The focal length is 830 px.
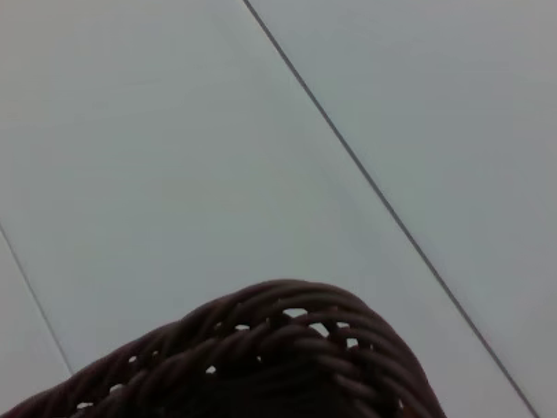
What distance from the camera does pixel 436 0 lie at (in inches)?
19.63

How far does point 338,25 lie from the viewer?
0.53 m

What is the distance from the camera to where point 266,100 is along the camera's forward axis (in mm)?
547

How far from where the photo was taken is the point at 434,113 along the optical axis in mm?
495

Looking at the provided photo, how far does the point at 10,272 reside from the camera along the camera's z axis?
0.65 meters

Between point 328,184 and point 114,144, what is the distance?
0.589 feet

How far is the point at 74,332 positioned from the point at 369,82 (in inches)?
11.20

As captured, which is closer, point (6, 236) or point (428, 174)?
point (428, 174)

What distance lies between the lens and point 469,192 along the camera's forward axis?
48.4 centimetres

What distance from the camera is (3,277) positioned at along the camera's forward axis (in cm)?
65.5

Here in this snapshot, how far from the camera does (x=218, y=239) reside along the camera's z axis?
55.5cm

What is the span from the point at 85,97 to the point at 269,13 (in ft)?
0.55

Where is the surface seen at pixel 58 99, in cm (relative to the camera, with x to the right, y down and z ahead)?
(-17.2, -8.6, 64.5)

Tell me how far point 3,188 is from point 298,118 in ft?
0.89

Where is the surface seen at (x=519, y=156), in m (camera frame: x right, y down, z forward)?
(0.136, -0.029, 0.474)

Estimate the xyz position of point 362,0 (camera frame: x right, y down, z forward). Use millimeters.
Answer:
(52, -130, 521)

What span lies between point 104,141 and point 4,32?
0.15 m

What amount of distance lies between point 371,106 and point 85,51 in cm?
24.6

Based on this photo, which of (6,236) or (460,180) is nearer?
(460,180)

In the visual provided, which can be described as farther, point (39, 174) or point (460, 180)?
point (39, 174)

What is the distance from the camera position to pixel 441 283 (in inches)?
19.38
